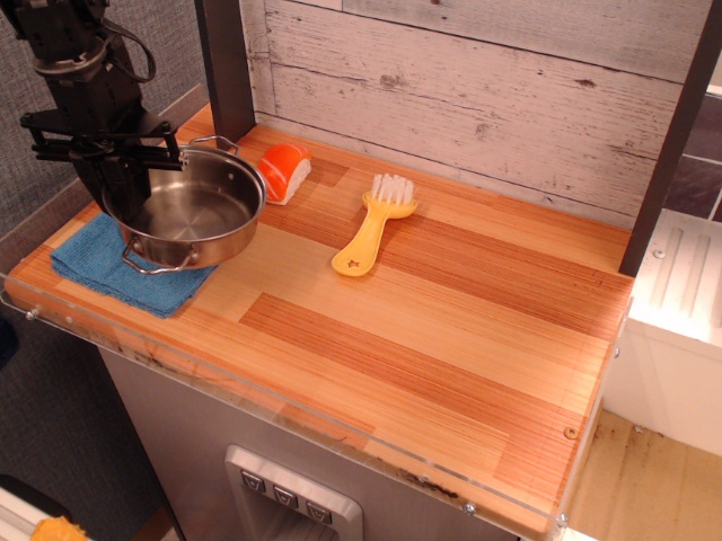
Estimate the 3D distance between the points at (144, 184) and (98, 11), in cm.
11.5
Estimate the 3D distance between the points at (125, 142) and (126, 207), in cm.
4.6
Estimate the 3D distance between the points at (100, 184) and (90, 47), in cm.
9.0
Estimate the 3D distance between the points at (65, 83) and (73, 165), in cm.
5.7
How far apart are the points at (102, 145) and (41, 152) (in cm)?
4.3
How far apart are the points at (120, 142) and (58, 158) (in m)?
0.052
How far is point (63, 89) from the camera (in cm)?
38.8
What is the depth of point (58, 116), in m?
0.423
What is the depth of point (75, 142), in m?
0.423
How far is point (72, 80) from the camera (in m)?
0.382
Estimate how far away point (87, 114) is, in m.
0.397
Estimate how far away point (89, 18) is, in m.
0.369
